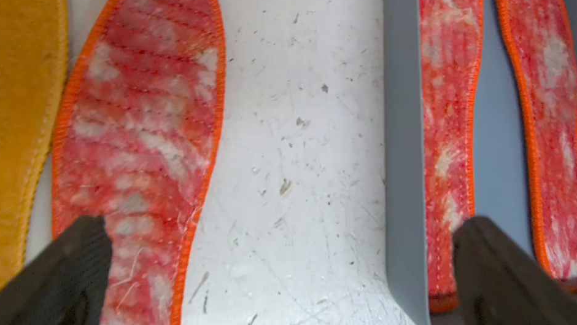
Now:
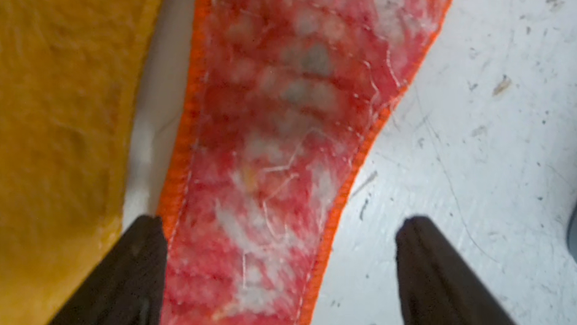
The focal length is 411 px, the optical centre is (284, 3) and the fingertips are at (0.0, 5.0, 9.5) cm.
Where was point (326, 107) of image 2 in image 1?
[149, 231]
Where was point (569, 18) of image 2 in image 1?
[318, 130]
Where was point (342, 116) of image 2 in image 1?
[162, 235]
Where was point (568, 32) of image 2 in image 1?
[321, 138]
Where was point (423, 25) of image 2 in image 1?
[199, 163]
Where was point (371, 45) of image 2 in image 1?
[169, 184]
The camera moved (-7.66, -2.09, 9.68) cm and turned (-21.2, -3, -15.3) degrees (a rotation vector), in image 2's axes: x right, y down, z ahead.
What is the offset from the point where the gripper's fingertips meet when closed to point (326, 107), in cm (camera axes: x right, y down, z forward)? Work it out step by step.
Same point in image 1: (149, 231)
Lens distortion: small
Without the rotation = (149, 231) rotated by (21.2, 3, 15.3) degrees = (155, 25)
Shift in x = 155 - 326 = -171 px
Pixels from centre = 155 - 284 = -129 px
Depth = (focal length * move right - pixels from centre * move ahead) / shift = (411 * (-7.66) - (-129) * 9.68) / (-171) = (-3148.26 - (-1248.72)) / (-171) = -1899.54 / (-171) = 11.1 cm
Right of the camera ~ 1.1 cm
Down from the camera ~ 2.6 cm
From the fingertips = (right, down, depth) - fingertips = (1.1, 2.6, 11.1) - (0.0, 5.0, 9.5) = (1.1, -2.4, 1.6) cm
Would closing now pinch that exact spot? no
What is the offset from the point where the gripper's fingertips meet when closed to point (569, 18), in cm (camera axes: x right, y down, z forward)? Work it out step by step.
Same point in image 1: (318, 130)
Lens distortion: small
Without the rotation = (318, 130) rotated by (21.2, 3, 15.3) degrees = (324, -17)
Shift in x = 324 - 569 = -245 px
Pixels from centre = 324 - 284 = 40 px
Depth = (focal length * move right - pixels from centre * move ahead) / shift = (411 * (-7.66) - 40 * 9.68) / (-245) = (-3148.26 - 387.2) / (-245) = -3535.46 / (-245) = 14.4 cm
Right of the camera = (x - centre x) * depth / focal length = (569 - 284) * 14.4 / 411 = 10.0 cm
Down from the camera = (y - centre y) * depth / focal length = (18 - 3) * 14.4 / 411 = 0.5 cm
From the fingertips = (right, down, depth) - fingertips = (10.0, 0.5, 14.4) - (0.0, 5.0, 9.5) = (10.0, -4.5, 4.9) cm
Would closing now pinch that exact spot? no
